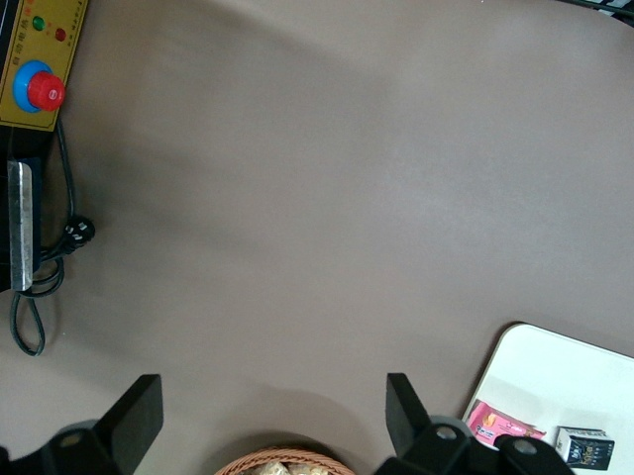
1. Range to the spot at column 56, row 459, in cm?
8.9 centimetres from the camera.
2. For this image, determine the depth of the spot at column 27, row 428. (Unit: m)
Estimated at 0.591 metres.
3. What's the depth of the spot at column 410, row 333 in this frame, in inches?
Looks like 20.9 inches.
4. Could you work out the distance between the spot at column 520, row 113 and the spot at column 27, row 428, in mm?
Roughly 842 millimetres in a straight line.
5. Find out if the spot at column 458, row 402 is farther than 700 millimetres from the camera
No
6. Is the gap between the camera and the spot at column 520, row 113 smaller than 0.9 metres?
Yes
